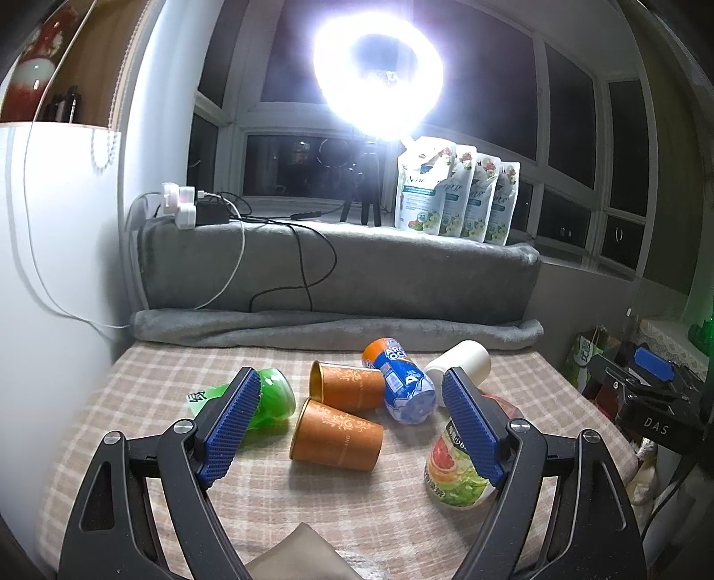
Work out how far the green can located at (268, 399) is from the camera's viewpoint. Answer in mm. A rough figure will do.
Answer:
~270 millimeters
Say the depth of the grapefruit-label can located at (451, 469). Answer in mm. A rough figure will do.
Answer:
~195 millimeters
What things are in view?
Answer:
In view are brown patterned cups, a white cup, a green container, a blue and orange container, a fruit-labelled container, a ring light, pouches, cables and a gripper.
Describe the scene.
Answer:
A gripper with blue pads reaches over a plaid cloth where several cups and drink containers lie. Behind them is a grey padded fabric backing, with a bright ring light and a row of pouches on a windowsill. The windows are dark, as if it is night.
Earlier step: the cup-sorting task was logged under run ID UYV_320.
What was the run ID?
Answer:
The run ID was UYV_320.
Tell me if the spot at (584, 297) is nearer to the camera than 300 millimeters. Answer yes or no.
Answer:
no
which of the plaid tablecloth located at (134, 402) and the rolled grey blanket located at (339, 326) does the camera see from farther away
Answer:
the rolled grey blanket
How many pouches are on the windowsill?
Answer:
Four pouches
